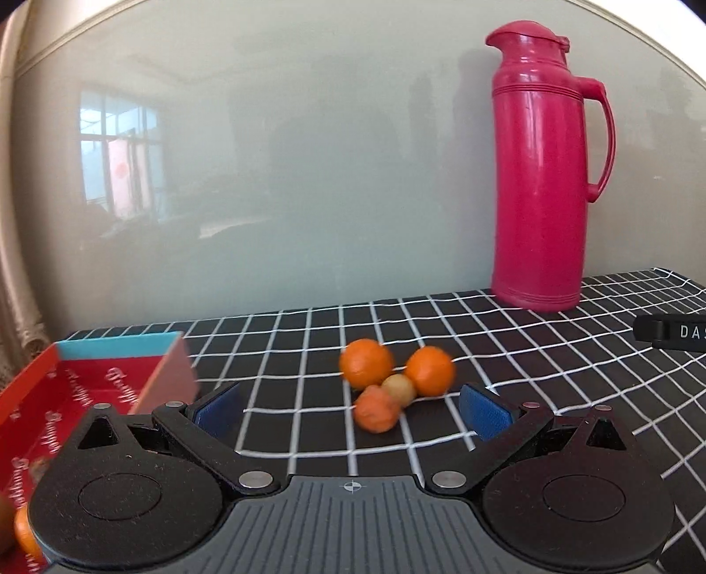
Q1. Is the smaller orange fruit near (376, 413) more than 0.063 metres in width?
A1. no

Q2. Distance between the tall pink thermos jug near (545, 192) and the red box near (136, 373) please
(in metres) Round it. Reply in plain English.
A2. A straight line from the tall pink thermos jug near (545, 192) to the red box near (136, 373) would be 0.48 metres long.

